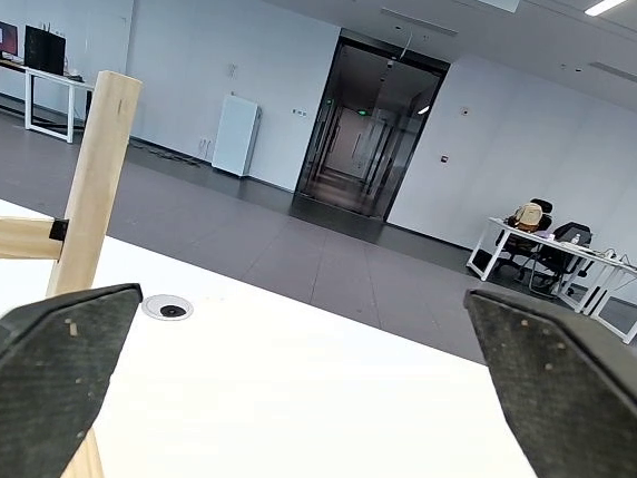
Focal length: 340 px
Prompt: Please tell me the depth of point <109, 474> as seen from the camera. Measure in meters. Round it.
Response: Maybe 0.20 meters.

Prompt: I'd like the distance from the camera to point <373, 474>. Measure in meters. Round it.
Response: About 0.27 meters from the camera.

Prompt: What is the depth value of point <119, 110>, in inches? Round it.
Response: Looks like 8 inches.

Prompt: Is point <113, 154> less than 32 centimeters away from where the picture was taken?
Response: yep

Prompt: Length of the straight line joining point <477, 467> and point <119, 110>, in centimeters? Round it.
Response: Straight line: 43 centimeters.

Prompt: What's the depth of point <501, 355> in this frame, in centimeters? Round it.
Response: I'd estimate 8 centimeters.

